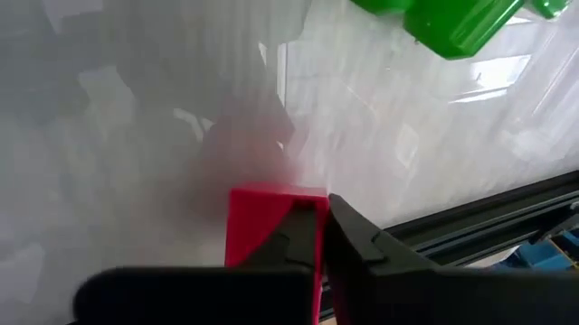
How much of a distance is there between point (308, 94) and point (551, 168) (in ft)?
0.747

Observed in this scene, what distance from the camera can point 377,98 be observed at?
115 millimetres

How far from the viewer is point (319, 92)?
0.339 feet

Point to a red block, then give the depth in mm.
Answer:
(258, 227), 96 mm

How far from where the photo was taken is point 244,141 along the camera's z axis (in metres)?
0.106

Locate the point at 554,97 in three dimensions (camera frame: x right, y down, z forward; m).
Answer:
(0.146, -0.036, 0.159)

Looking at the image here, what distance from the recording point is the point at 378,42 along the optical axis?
0.326ft

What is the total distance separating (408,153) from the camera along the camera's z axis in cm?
14.4

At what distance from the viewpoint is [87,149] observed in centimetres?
8.7

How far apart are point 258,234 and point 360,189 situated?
0.232ft

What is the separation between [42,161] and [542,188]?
1.002 ft

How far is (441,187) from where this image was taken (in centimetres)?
17.7

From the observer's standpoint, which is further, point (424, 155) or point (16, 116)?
point (424, 155)

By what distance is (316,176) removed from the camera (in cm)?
13.0

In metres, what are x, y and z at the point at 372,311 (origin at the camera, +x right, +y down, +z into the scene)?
(0.017, 0.029, 0.057)

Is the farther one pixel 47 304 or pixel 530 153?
pixel 530 153

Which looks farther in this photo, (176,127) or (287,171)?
(287,171)

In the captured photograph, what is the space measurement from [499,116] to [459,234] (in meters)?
0.089
